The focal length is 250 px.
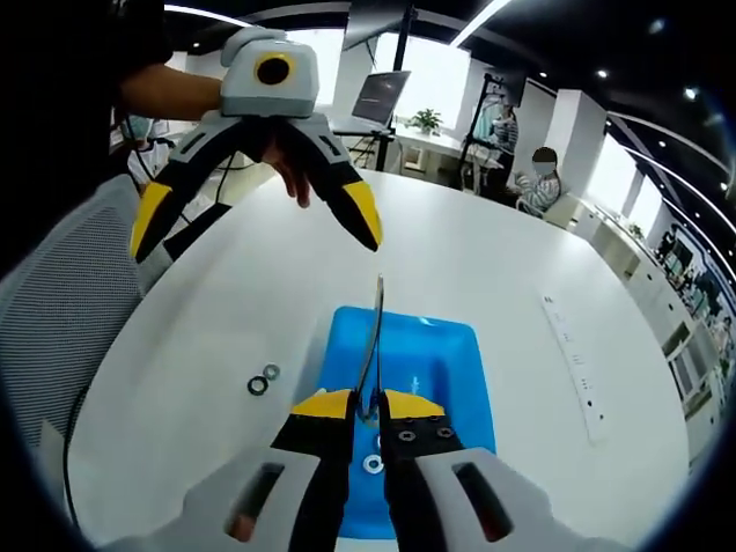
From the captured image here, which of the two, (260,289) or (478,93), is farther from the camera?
(478,93)

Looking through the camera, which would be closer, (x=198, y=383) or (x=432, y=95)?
(x=198, y=383)

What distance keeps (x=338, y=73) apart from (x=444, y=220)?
405.9 cm

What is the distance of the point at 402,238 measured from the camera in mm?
405

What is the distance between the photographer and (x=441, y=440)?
6.4 cm

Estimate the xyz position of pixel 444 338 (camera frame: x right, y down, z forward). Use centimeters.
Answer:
(7.0, 5.7, 21.0)

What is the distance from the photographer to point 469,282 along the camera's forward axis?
34.3 centimetres

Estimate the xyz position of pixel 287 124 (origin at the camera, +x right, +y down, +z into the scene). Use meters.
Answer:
(-0.063, -0.119, 0.158)

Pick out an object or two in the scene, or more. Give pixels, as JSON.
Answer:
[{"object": "tweezers", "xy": [373, 341]}]

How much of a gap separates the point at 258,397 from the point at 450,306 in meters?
0.24

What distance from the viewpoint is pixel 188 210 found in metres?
0.70

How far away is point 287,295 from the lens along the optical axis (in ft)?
0.88

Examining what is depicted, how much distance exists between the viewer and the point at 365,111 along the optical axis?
810 mm

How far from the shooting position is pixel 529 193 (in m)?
1.64

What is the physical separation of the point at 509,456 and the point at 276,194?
57.6 centimetres

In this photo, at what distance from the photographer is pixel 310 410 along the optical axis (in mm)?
83

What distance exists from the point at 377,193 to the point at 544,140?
4.26m

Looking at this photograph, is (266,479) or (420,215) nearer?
(266,479)
